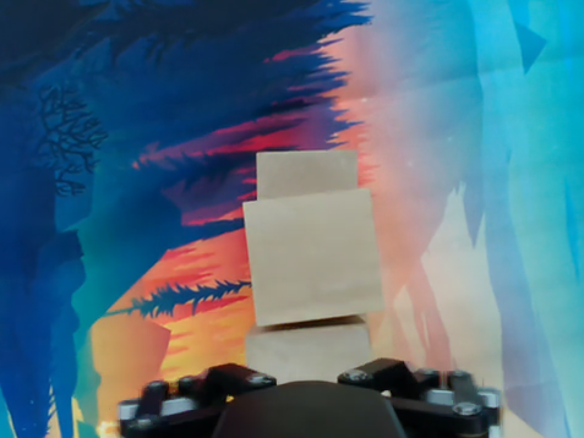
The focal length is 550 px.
pixel (410, 38) distance from lens:
38.6 centimeters
depth at pixel (338, 43):
38.5 centimeters
camera-to-pixel (146, 181) distance:
37.7 centimeters
pixel (123, 379) / pixel (3, 109) distance:
19.8 centimeters
pixel (338, 43)–pixel (351, 42) distance:
0.9 centimeters
